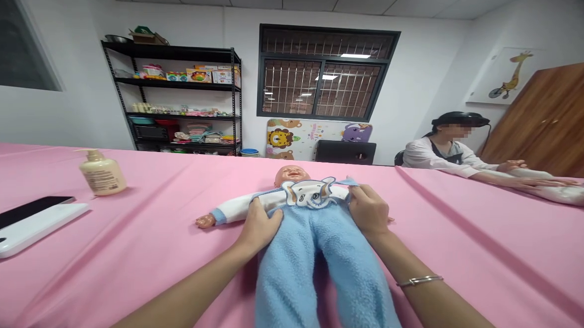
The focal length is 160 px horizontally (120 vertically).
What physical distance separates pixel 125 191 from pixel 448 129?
1.753 meters

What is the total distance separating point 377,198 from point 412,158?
1.167 meters

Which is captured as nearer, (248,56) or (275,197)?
(275,197)

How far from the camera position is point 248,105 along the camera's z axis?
6.942 feet

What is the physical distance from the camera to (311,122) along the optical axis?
2.383 meters

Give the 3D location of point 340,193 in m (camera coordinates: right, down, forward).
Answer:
(0.124, 0.100, 0.435)

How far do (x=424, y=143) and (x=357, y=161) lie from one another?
1616 millimetres

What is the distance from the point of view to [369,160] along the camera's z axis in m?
2.941

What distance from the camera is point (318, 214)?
1.023 ft

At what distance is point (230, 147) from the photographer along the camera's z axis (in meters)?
2.195

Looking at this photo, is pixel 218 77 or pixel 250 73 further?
pixel 250 73

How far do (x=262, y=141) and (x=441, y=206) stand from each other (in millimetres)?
2078

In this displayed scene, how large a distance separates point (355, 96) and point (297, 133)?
121.4 cm

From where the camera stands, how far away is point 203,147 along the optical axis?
2.276 meters

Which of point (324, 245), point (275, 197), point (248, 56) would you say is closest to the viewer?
point (324, 245)

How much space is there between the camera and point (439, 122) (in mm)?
1184

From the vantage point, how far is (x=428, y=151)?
45.73 inches

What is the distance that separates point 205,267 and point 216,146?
2.325 metres

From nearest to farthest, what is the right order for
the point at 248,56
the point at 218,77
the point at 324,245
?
1. the point at 324,245
2. the point at 218,77
3. the point at 248,56

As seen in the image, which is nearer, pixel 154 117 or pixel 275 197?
pixel 275 197

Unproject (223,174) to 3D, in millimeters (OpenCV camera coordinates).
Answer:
(-273, 53, 611)

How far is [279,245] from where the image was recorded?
25.1 centimetres

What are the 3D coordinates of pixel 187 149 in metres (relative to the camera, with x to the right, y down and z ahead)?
(-1.649, -0.301, 2.322)
